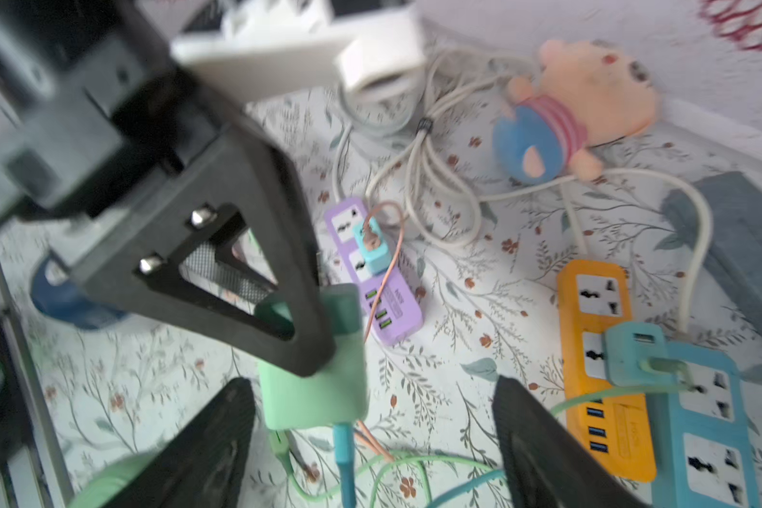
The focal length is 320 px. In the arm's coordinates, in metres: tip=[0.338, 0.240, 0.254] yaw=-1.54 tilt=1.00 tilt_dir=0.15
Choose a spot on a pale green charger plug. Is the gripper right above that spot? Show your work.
Pale green charger plug: pixel (321, 400)
Going straight down, the gripper lands at: (419, 411)
Gap right in the picture: about -0.023 m
Gap up in the picture: about 0.000 m
Picture right, in the arm's axes = (cos(yaw), sin(yaw)) = (cos(-1.54), sin(-1.54)) = (0.031, -1.000)
Picture up, in the arm's axes = (-sin(yaw), cos(yaw)) = (1.000, 0.031)
Move = gap right * picture right + gap up * picture up = -0.023 * (0.031, -1.000) + 0.000 * (1.000, 0.031) = (-0.001, 0.023) m
Target = tip + move = (0.338, 0.240) + (-0.001, 0.023) = (0.337, 0.263) m
Distance to move = sqrt((-0.001)^2 + 0.023^2) = 0.023 m
Lined up (within 0.02 m)? 0.023 >= 0.02, so no
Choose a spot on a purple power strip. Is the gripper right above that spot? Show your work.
Purple power strip: pixel (398, 318)
Going straight down, the gripper lands at: (419, 411)
Gap right in the picture: about -0.016 m
Gap up in the picture: about 0.075 m
Picture right, in the arm's axes = (cos(yaw), sin(yaw)) = (cos(-1.54), sin(-1.54)) = (0.031, -1.000)
Picture up, in the arm's axes = (-sin(yaw), cos(yaw)) = (1.000, 0.031)
Move = gap right * picture right + gap up * picture up = -0.016 * (0.031, -1.000) + 0.075 * (1.000, 0.031) = (0.075, 0.018) m
Target = tip + move = (0.338, 0.240) + (0.075, 0.018) = (0.413, 0.258) m
Distance to move = sqrt(0.075^2 + 0.018^2) = 0.077 m
Lined up (within 0.02 m)? 0.077 >= 0.02, so no
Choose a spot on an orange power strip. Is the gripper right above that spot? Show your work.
Orange power strip: pixel (610, 426)
Going straight down, the gripper lands at: (419, 411)
Gap right in the picture: about 0.152 m
Gap up in the picture: about -0.009 m
Picture right, in the arm's axes = (cos(yaw), sin(yaw)) = (cos(-1.54), sin(-1.54)) = (0.031, -1.000)
Picture up, in the arm's axes = (-sin(yaw), cos(yaw)) = (1.000, 0.031)
Move = gap right * picture right + gap up * picture up = 0.152 * (0.031, -1.000) + (-0.009) * (1.000, 0.031) = (-0.004, -0.152) m
Target = tip + move = (0.338, 0.240) + (-0.004, -0.152) = (0.334, 0.088) m
Distance to move = sqrt((-0.004)^2 + (-0.152)^2) = 0.152 m
Lined up (within 0.02 m)? 0.152 >= 0.02, so no
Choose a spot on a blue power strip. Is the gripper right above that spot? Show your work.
Blue power strip: pixel (706, 476)
Going straight down, the gripper lands at: (419, 411)
Gap right in the picture: about 0.207 m
Gap up in the picture: about -0.037 m
Picture right, in the arm's axes = (cos(yaw), sin(yaw)) = (cos(-1.54), sin(-1.54)) = (0.031, -1.000)
Picture up, in the arm's axes = (-sin(yaw), cos(yaw)) = (1.000, 0.031)
Move = gap right * picture right + gap up * picture up = 0.207 * (0.031, -1.000) + (-0.037) * (1.000, 0.031) = (-0.031, -0.208) m
Target = tip + move = (0.338, 0.240) + (-0.031, -0.208) = (0.307, 0.032) m
Distance to move = sqrt((-0.031)^2 + (-0.208)^2) = 0.210 m
Lined up (within 0.02 m)? 0.210 >= 0.02, so no
